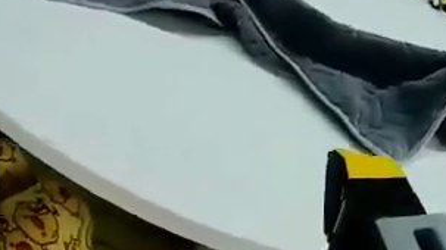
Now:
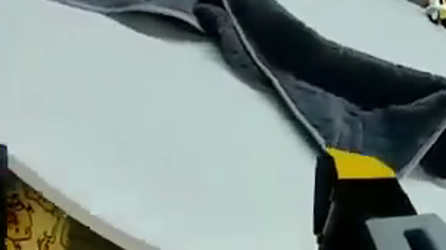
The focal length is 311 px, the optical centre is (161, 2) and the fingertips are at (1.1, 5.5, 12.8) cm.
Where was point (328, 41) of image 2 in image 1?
[341, 25]
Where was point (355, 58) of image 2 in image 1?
[367, 39]
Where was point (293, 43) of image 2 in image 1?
[308, 29]
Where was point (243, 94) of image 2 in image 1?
[264, 81]
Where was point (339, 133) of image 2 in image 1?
[359, 111]
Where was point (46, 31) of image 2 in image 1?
[68, 32]
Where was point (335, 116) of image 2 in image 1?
[354, 95]
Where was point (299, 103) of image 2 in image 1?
[319, 85]
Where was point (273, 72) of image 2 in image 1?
[291, 58]
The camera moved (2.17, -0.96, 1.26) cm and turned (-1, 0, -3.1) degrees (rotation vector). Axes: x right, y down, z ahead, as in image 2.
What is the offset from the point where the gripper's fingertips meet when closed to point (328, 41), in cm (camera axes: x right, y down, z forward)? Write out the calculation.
Same point in image 1: (341, 25)
Lens distortion: significant, but it mostly cancels in the depth
Corrected for the turn = (341, 25) rotated by (1, 0, 3.1) degrees = (339, 29)
Shift in y = 29 - 41 = -12 px
Pixels from centre = 29 - 2 = 27 px
Depth = (focal length × move down - pixels from centre × move ahead) / shift = (311 × (-0.96) - 27 × 1.26) / (-12) = (-298.56 - 34.02) / (-12) = -332.58 / (-12) = 27.7 cm
Right of the camera ≈ 16.7 cm
Down from the camera ≈ 3.9 cm
From the fingertips = (right, down, depth) - fingertips = (16.7, 3.9, 27.7) - (1.1, 5.5, 12.8) = (15.6, -1.6, 14.9) cm
Between the fingers? no
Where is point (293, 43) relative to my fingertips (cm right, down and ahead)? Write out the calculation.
Same point in image 1: (308, 29)
Lens distortion: too large to triangulate
Depth by eye ≈ 29.5 cm
Right of the camera ≈ 13.4 cm
Down from the camera ≈ 4.1 cm
From the fingertips = (right, down, depth) - fingertips = (13.4, 4.1, 29.5) - (1.1, 5.5, 12.8) = (12.3, -1.4, 16.7) cm
Between the fingers? no
